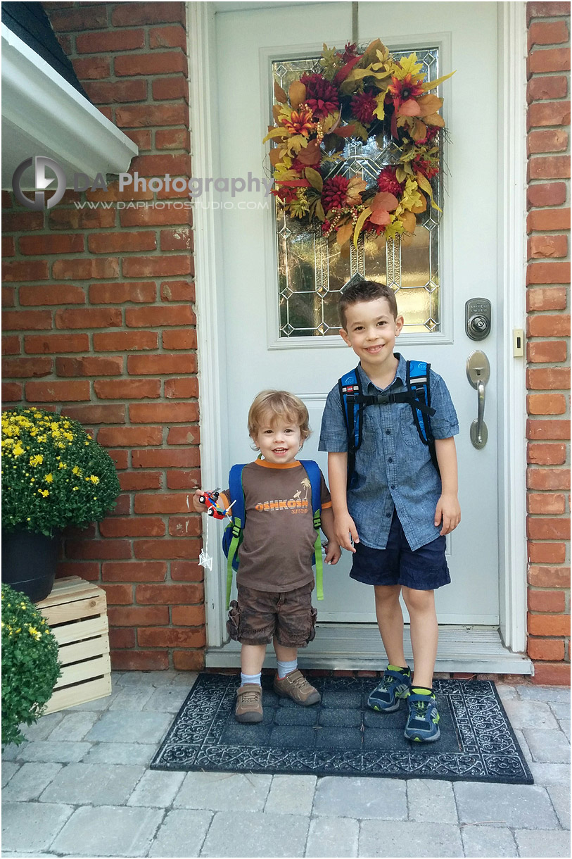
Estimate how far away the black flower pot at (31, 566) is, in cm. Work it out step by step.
Endpoints: (33, 533), (33, 603)
Actual size ~ 24.0 cm
Size in pixels = 603 - 533 = 70 px
Focal length ~ 640 px
Distance = focal length * actual size / size in pixels = 640 * 24.0 / 70 = 219.4 cm
